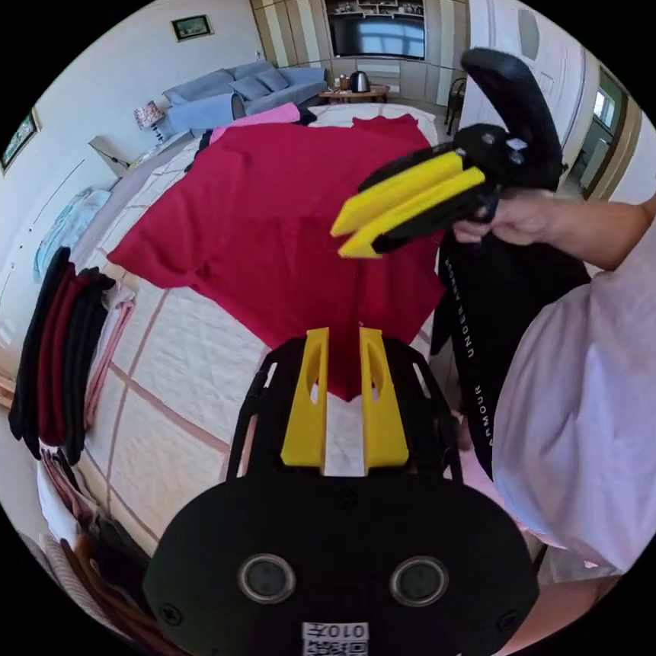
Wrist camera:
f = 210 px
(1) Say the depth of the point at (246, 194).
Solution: Approx. 33.0 cm
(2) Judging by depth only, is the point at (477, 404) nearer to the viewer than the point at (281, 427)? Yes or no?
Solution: No
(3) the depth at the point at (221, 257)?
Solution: Approx. 25.9 cm
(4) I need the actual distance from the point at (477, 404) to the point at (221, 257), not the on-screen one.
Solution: Approx. 43.0 cm
